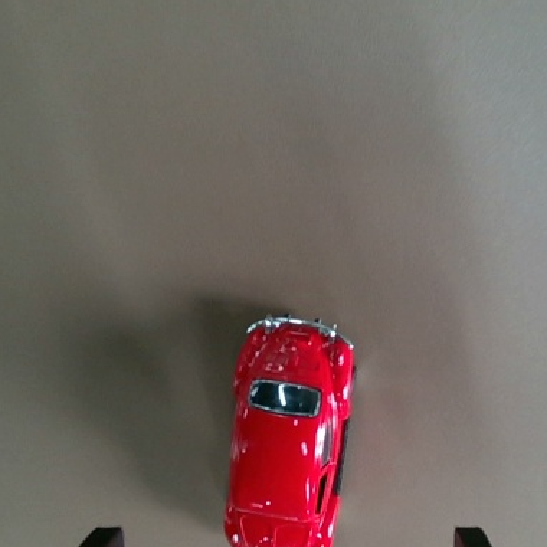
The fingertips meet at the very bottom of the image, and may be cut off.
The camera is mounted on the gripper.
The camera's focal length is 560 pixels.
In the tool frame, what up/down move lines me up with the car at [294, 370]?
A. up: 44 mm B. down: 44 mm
A
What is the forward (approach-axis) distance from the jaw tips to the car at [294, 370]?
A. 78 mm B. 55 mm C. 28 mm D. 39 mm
D
